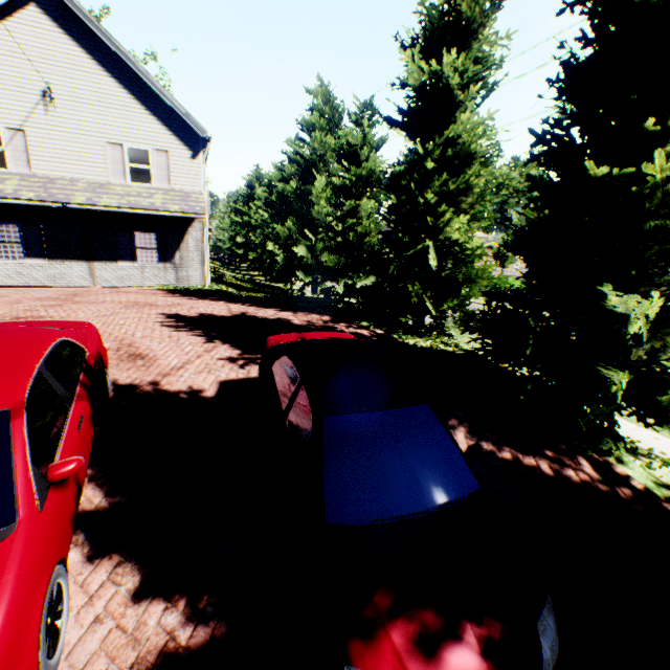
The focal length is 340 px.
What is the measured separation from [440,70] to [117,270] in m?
14.9

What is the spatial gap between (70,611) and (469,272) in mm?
10736

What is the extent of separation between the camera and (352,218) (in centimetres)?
1555

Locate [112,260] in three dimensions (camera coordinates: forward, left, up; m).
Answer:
(15.23, 10.12, 3.40)

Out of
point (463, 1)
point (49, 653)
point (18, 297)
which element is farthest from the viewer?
point (18, 297)

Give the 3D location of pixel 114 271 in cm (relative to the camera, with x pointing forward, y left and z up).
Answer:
(1538, 1012, 291)

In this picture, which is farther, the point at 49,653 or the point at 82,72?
the point at 82,72

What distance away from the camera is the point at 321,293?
15641mm

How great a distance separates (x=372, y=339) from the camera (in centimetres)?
947

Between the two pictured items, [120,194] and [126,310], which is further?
[120,194]

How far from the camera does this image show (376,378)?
3910 millimetres

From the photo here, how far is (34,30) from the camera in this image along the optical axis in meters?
12.4

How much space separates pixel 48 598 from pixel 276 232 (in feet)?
83.5

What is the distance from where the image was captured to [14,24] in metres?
12.2

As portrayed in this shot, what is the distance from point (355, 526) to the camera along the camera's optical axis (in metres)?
2.76

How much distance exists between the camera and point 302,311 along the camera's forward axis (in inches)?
456

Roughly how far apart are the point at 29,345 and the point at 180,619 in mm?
3087

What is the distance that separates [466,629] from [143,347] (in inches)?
278

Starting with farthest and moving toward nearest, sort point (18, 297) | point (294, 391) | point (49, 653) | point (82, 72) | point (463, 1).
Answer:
point (82, 72) → point (18, 297) → point (463, 1) → point (294, 391) → point (49, 653)

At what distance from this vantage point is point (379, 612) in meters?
2.31

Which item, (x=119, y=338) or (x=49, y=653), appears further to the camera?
(x=119, y=338)

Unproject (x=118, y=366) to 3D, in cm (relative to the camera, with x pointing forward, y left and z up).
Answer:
(619, 400, -59)

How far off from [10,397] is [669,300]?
809 centimetres
